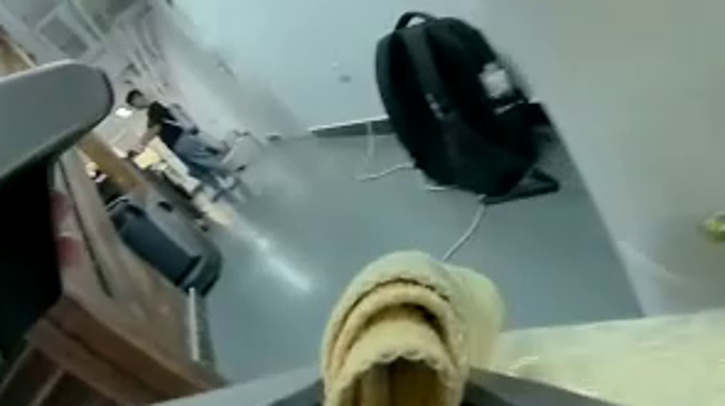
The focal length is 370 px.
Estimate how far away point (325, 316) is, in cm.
114.9
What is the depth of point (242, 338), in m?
1.366
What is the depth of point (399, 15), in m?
1.150
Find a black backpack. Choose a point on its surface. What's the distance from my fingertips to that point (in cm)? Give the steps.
Where the fingertips would meet: pixel (366, 352), depth ≈ 10.7 cm
Black backpack: pixel (458, 109), depth ≈ 87.2 cm
Ahead = object depth - fingertip depth = 87.2 - 10.7 = 76.5 cm
Right of the fingertips ≈ 17.4 cm
Down from the fingertips ≈ -21.9 cm
Distance = √(ahead² + right² + down²) = √(76.5² + 17.4² + (-21.9)²) = 81.5 cm
